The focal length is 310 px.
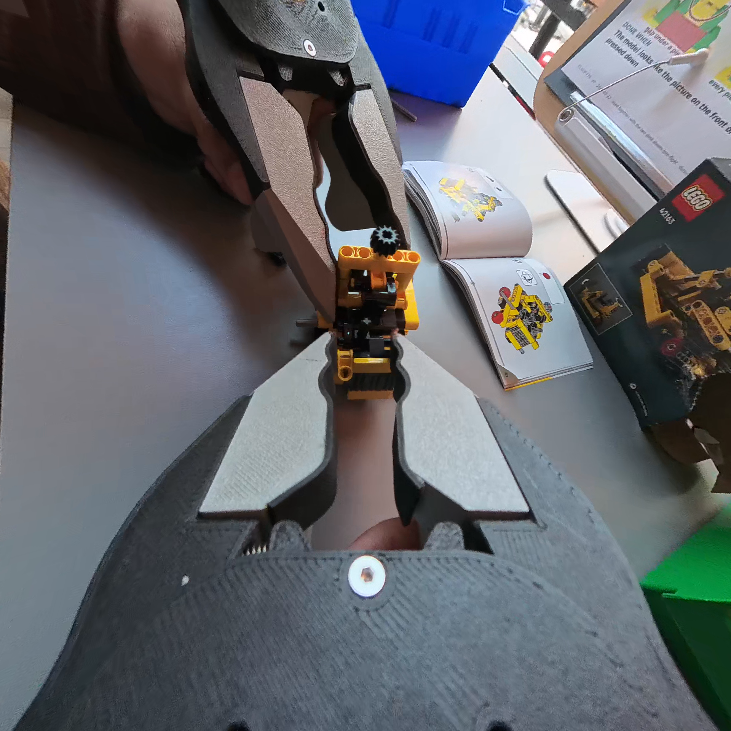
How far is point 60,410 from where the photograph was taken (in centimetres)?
13.9

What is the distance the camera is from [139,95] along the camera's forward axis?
0.182 meters

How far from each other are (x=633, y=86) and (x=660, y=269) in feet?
0.616

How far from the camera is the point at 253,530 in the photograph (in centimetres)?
6.0

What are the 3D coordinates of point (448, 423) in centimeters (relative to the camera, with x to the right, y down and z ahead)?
(2.3, 1.6, 8.5)

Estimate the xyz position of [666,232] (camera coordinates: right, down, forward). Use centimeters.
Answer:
(20.7, -9.1, 21.1)

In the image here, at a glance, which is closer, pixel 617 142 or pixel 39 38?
pixel 39 38

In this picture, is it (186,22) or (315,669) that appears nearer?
(315,669)

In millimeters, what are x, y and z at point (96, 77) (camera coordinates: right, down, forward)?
(-159, -170, 181)

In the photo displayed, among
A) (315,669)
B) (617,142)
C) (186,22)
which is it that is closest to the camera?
(315,669)

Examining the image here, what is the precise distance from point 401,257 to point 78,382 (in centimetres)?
16.4

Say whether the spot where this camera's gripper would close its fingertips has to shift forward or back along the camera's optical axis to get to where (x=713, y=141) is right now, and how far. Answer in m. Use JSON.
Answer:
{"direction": "forward", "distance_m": 0.090}

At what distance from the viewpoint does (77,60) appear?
0.576ft

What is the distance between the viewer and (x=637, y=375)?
24.1cm

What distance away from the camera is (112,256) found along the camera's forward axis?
6.99 inches

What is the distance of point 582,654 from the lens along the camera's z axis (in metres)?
0.042

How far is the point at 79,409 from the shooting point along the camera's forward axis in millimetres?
141

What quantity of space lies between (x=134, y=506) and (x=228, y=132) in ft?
0.520

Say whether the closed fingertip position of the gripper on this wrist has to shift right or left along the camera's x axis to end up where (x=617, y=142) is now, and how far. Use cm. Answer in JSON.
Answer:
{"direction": "right", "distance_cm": 22.6}

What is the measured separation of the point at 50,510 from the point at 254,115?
0.179 m

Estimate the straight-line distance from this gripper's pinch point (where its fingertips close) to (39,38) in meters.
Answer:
0.248

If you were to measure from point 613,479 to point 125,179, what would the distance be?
1.268 feet

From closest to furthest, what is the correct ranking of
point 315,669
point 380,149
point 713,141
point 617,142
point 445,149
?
point 315,669 < point 380,149 < point 713,141 < point 617,142 < point 445,149

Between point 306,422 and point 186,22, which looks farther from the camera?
point 186,22

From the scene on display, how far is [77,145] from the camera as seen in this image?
20.4cm

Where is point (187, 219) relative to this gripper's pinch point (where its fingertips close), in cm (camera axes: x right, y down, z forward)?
(-11.8, -8.3, 5.1)

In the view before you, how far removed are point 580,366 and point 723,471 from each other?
122 millimetres
